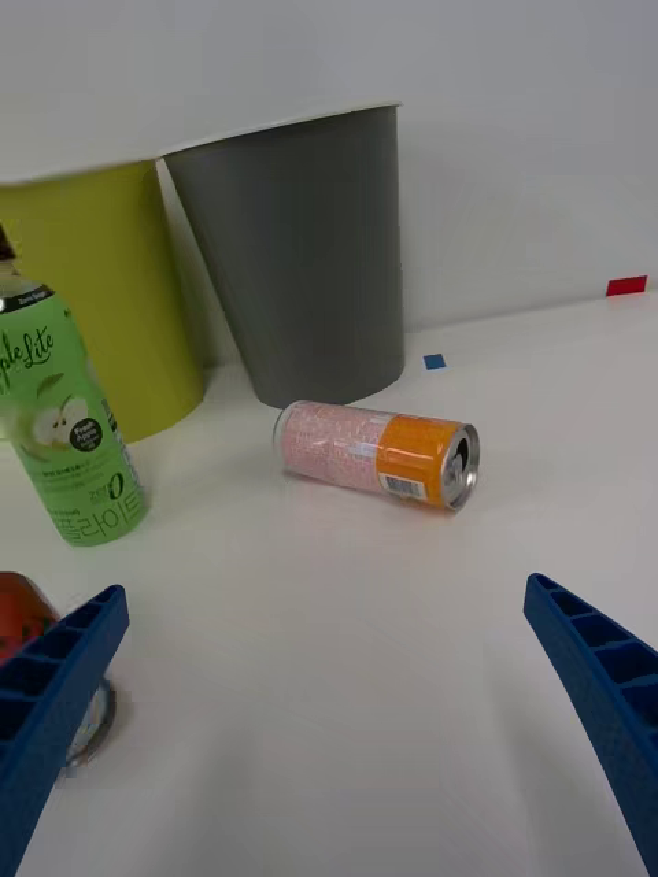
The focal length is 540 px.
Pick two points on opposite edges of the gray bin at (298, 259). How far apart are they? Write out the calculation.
Physical size ~ 16.5 cm
Edge pixels: (214, 287), (399, 246)
Apparent size = sqrt((399 - 214)**2 + (287 - 246)**2) = 189 px
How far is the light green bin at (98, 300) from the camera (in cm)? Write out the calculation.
Physical size ~ 22.6 cm
Edge pixels: (74, 176), (136, 440)
Apparent size = sqrt((136 - 74)**2 + (440 - 176)**2) = 271 px
Depth = focal length * physical size / apparent size = 540 * 22.6 / 271 = 45.0 cm
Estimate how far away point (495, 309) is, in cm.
62.2
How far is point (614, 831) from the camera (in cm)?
17.5
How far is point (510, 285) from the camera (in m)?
0.608
